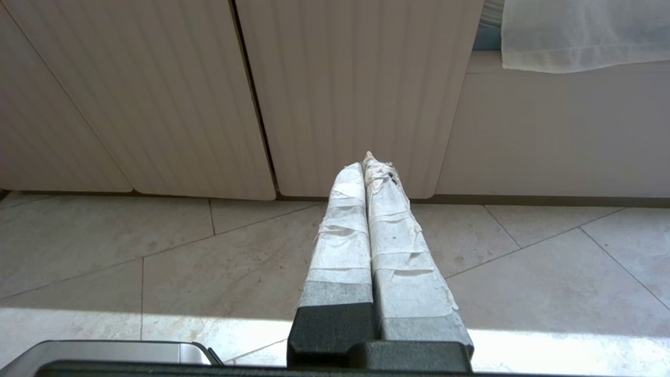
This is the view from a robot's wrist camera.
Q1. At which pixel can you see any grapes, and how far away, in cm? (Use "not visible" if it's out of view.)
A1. not visible

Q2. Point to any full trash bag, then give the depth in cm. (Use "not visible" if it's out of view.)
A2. not visible

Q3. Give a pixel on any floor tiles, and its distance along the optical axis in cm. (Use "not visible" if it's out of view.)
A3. (157, 246), 88cm

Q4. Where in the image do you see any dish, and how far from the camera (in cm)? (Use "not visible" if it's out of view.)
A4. not visible

